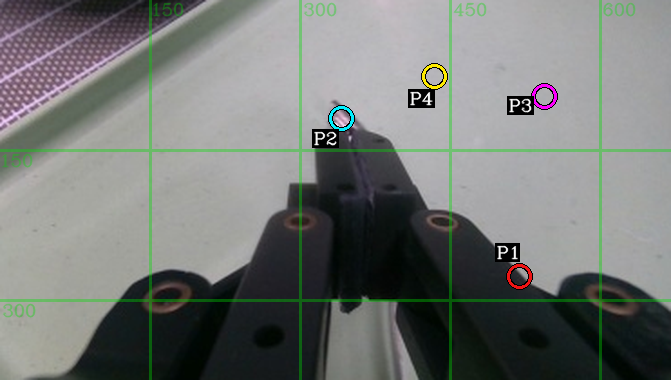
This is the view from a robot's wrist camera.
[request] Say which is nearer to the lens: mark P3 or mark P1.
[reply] mark P1
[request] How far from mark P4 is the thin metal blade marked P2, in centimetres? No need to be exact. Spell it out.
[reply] five centimetres
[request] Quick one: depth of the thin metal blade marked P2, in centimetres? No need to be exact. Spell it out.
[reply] fifteen centimetres
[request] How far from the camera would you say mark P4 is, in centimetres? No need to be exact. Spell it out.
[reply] seventeen centimetres
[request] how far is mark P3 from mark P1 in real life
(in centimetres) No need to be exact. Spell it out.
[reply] fourteen centimetres
